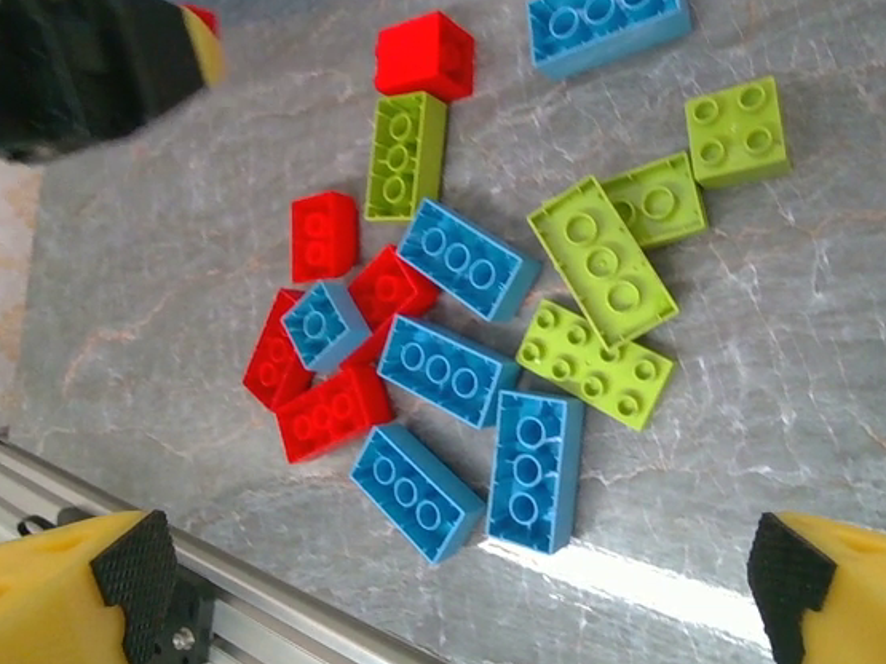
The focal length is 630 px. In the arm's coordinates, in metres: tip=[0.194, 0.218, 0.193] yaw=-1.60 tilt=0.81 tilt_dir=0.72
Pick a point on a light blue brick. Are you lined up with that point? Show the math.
Light blue brick: pixel (399, 474)
Where the gripper would land if lowered vertically: (731, 438)
Offset right in the image ≈ -0.146 m
Offset up in the image ≈ -0.023 m
Image right, in the arm's axes = (cos(yaw), sin(yaw)) = (cos(-1.60), sin(-1.60)) = (-0.029, -1.000)
Image up, in the arm's axes = (-sin(yaw), cos(yaw)) = (1.000, -0.029)
Move = offset right × image right + offset up × image up = -0.146 × (-0.029, -1.000) + (-0.023) × (1.000, -0.029) = (-0.019, 0.147) m
Goal = tip + move = (0.194, 0.218) + (-0.019, 0.147) = (0.175, 0.365) m
Distance to move = √((-0.019)² + 0.147²) = 0.148 m
Lined up (within 0.02 m)? 0.148 ≥ 0.02, so no
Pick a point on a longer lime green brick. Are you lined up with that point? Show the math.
Longer lime green brick: pixel (620, 382)
Where the gripper would land if lowered vertically: (731, 438)
Offset right in the image ≈ -0.040 m
Offset up in the image ≈ 0.021 m
Image right, in the arm's axes = (cos(yaw), sin(yaw)) = (cos(-1.60), sin(-1.60)) = (-0.029, -1.000)
Image up, in the arm's axes = (-sin(yaw), cos(yaw)) = (1.000, -0.029)
Move = offset right × image right + offset up × image up = -0.040 × (-0.029, -1.000) + 0.021 × (1.000, -0.029) = (0.022, 0.039) m
Goal = tip + move = (0.194, 0.218) + (0.022, 0.039) = (0.216, 0.257) m
Distance to move = √(0.022² + 0.039²) = 0.045 m
Lined up (within 0.02 m)? 0.045 ≥ 0.02, so no
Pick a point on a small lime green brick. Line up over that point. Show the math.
Small lime green brick: pixel (736, 134)
Where the gripper would land if lowered vertically: (731, 438)
Offset right in the image ≈ 0.012 m
Offset up in the image ≈ 0.111 m
Image right, in the arm's axes = (cos(yaw), sin(yaw)) = (cos(-1.60), sin(-1.60)) = (-0.029, -1.000)
Image up, in the arm's axes = (-sin(yaw), cos(yaw)) = (1.000, -0.029)
Move = offset right × image right + offset up × image up = 0.012 × (-0.029, -1.000) + 0.111 × (1.000, -0.029) = (0.111, -0.015) m
Goal = tip + move = (0.194, 0.218) + (0.111, -0.015) = (0.305, 0.203) m
Distance to move = √(0.111² + (-0.015)²) = 0.112 m
Already lined up (within 0.02 m)? 0.112 ≥ 0.02, so no
